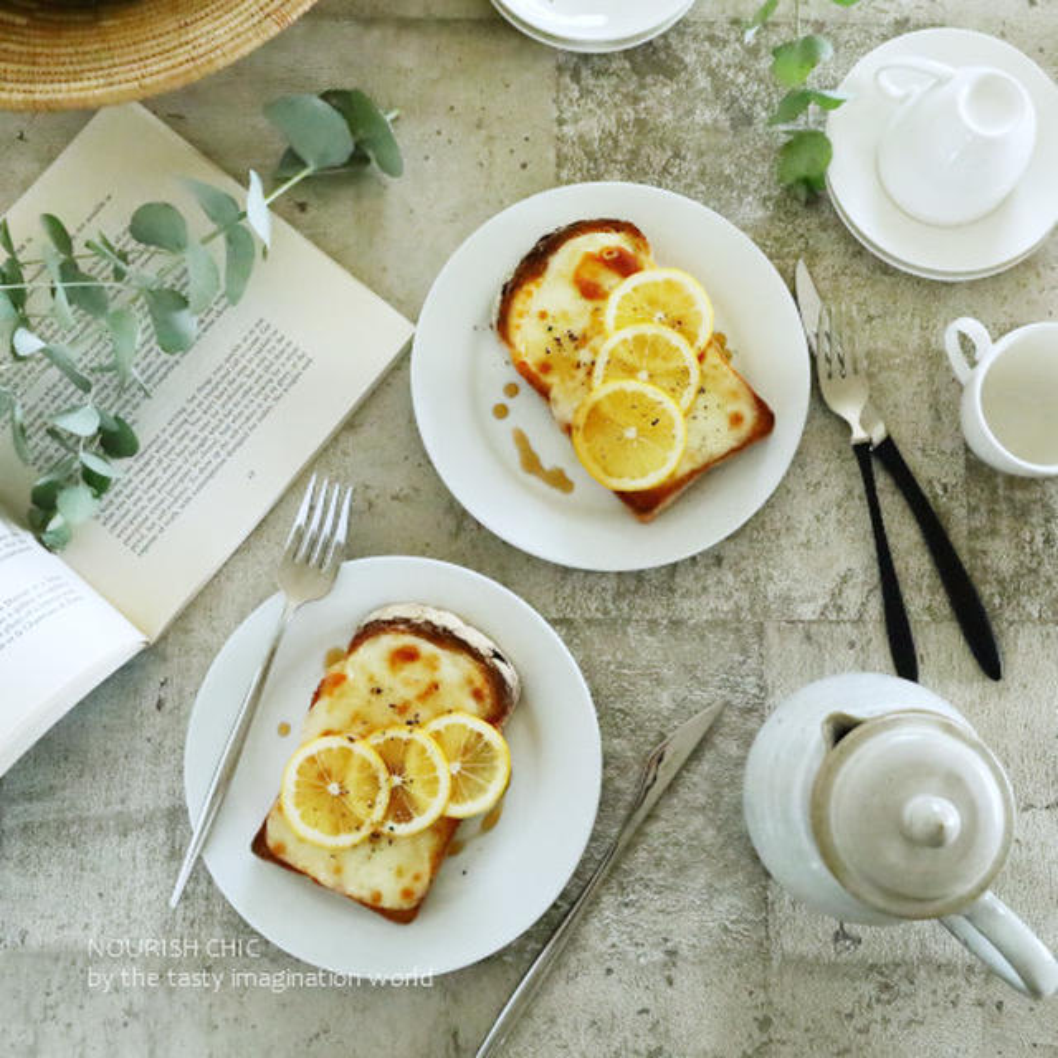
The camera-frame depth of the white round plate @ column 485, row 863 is 86.6 cm.
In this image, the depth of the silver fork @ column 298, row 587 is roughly 86.2 cm.
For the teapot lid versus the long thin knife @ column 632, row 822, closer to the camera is the teapot lid.
